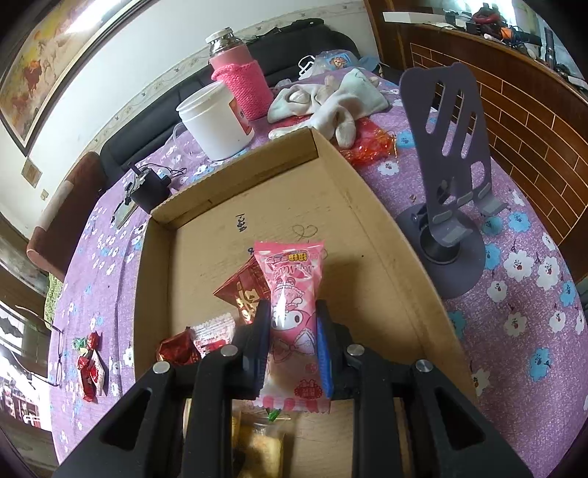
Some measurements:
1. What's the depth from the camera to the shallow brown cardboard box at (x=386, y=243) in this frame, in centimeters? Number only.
13.5
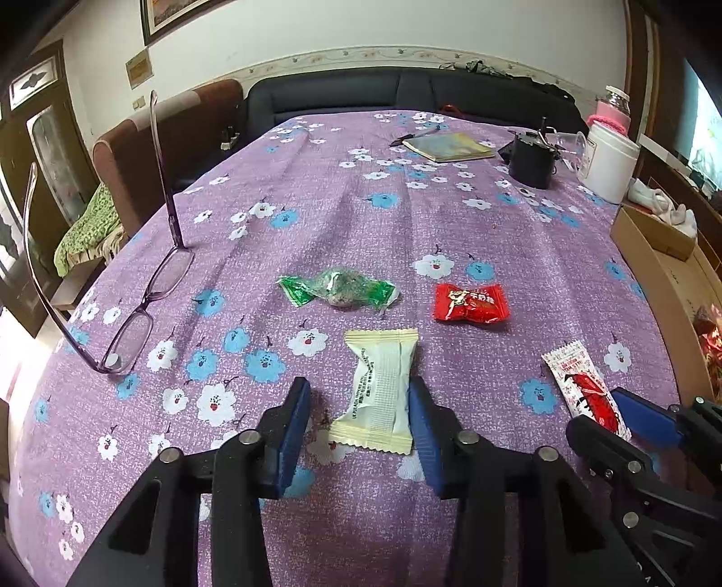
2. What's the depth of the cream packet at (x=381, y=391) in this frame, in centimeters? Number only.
12.5
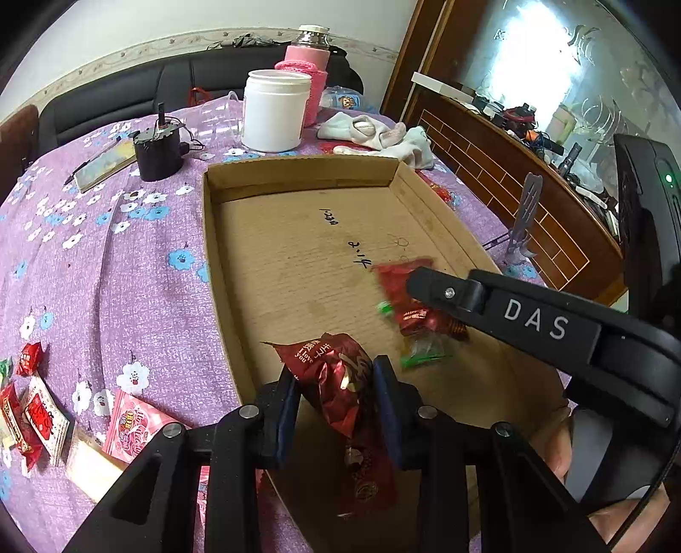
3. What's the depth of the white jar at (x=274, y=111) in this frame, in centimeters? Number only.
25.2
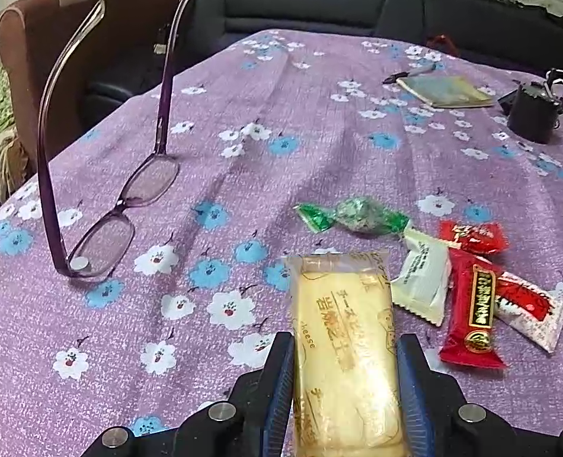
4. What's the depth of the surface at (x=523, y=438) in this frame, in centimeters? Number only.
6.0
